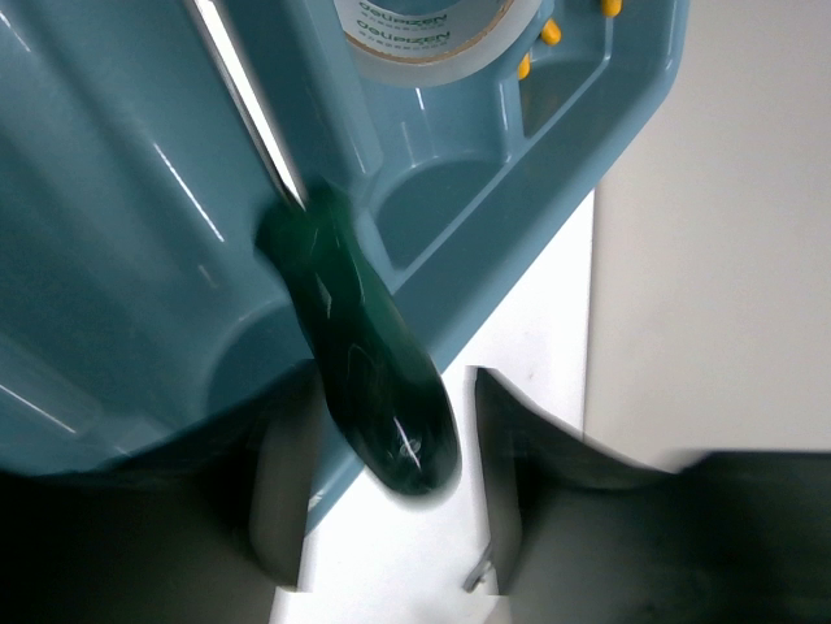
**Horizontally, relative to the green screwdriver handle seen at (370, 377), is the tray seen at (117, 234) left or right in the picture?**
left

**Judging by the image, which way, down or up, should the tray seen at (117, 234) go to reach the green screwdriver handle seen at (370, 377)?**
down

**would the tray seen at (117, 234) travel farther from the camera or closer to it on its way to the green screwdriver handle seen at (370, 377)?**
closer

